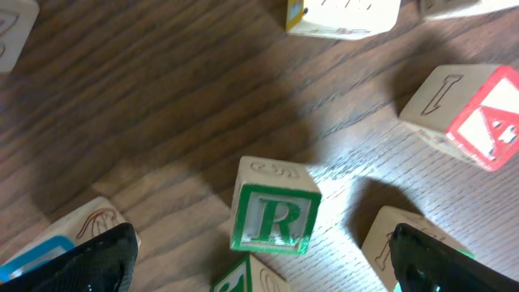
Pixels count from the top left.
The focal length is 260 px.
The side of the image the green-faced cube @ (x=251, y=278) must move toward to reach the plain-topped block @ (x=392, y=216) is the right.
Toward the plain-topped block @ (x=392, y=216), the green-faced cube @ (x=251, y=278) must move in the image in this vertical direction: up.
